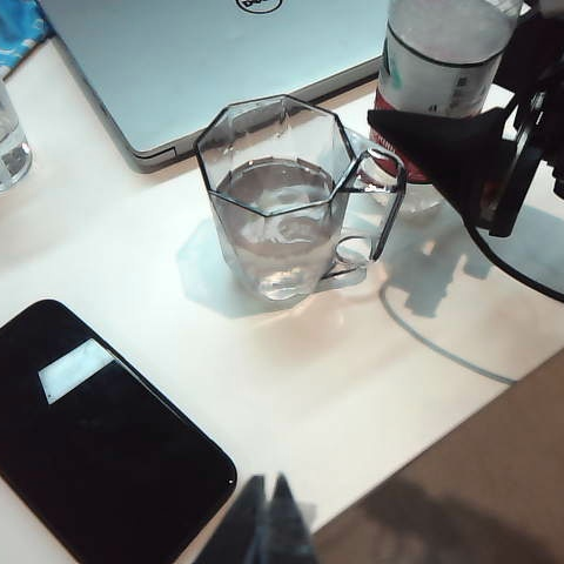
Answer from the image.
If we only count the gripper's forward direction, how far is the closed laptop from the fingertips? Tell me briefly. 38.7 cm more.
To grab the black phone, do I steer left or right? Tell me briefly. Looks like left.
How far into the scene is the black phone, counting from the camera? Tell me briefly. 28.4 cm from the camera.
